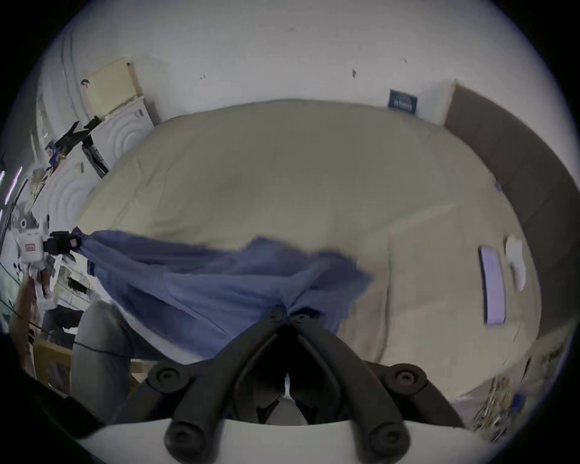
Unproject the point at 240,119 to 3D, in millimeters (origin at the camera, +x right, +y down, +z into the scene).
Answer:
(-219, -494, 628)

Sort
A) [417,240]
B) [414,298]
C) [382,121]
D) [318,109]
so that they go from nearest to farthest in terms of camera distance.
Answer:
[414,298] → [417,240] → [382,121] → [318,109]

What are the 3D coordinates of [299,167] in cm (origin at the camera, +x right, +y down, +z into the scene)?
(2.1, -14.2, 36.1)

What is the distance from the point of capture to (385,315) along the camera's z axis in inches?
7.36

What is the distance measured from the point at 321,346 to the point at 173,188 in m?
0.469

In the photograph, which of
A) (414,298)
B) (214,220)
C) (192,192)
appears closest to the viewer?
(414,298)

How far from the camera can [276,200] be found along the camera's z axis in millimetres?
310

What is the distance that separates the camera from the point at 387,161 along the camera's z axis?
361 mm

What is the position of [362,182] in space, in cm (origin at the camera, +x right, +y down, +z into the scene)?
(14.8, -10.2, 32.1)

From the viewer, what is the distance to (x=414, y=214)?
0.264 meters

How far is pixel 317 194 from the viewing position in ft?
1.018

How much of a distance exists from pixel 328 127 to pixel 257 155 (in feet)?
0.900

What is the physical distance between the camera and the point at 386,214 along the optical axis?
272mm

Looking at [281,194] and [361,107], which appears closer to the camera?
[281,194]

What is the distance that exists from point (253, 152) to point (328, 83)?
2.503 ft

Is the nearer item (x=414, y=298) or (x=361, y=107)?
(x=414, y=298)

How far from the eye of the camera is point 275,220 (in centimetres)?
28.4

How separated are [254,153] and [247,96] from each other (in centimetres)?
82.2

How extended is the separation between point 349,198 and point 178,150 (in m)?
0.618

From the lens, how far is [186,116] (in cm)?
92.8

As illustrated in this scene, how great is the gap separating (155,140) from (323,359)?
116.7 cm

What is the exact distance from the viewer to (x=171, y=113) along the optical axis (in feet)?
3.296

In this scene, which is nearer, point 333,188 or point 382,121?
point 333,188
